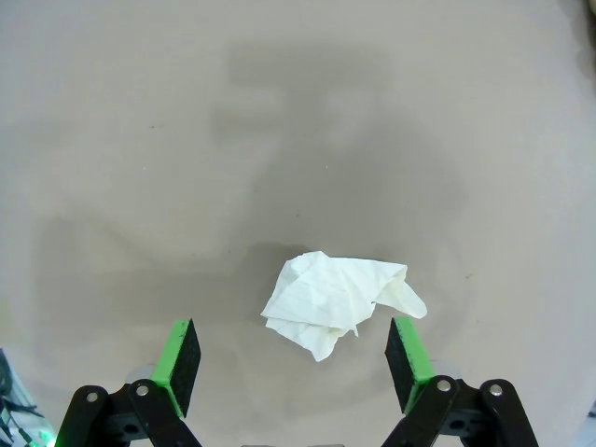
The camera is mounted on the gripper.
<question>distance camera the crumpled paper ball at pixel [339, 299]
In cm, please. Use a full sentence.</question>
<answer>The depth of the crumpled paper ball at pixel [339, 299] is 15.6 centimetres.</answer>
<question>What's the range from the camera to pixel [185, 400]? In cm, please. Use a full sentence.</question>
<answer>In this image, the depth of pixel [185, 400] is roughly 10.2 centimetres.</answer>
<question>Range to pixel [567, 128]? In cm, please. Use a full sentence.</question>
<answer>Pixel [567, 128] has a depth from the camera of 16.1 centimetres.</answer>
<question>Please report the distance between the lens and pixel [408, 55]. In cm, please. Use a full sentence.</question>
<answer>The estimated depth of pixel [408, 55] from the camera is 15.1 centimetres.</answer>
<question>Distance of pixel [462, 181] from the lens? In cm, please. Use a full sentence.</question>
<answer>The scene depth at pixel [462, 181] is 17.0 centimetres.</answer>
